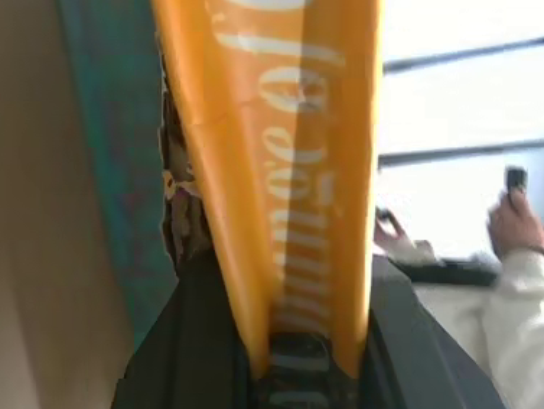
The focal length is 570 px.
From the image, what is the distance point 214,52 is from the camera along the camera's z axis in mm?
58

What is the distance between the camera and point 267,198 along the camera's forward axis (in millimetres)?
62

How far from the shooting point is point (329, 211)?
62mm

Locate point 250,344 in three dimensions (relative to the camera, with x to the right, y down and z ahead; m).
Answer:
(-0.003, 0.017, 0.067)

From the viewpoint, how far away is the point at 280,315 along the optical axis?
6.8 cm

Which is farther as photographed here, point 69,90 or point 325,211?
point 69,90

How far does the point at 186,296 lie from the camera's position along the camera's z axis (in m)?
0.071

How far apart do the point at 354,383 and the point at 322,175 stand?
0.026 metres

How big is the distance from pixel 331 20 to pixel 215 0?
0.46 inches

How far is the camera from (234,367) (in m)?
0.063

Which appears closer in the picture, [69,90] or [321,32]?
[321,32]

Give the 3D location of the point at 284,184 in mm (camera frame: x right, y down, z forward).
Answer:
(1, -2, 61)

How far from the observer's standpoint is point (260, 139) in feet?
0.196

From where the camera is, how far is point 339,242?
6.3 centimetres

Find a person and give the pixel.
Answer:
(537, 305)

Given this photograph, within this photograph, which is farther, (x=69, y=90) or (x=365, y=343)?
(x=69, y=90)

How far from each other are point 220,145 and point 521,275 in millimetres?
898
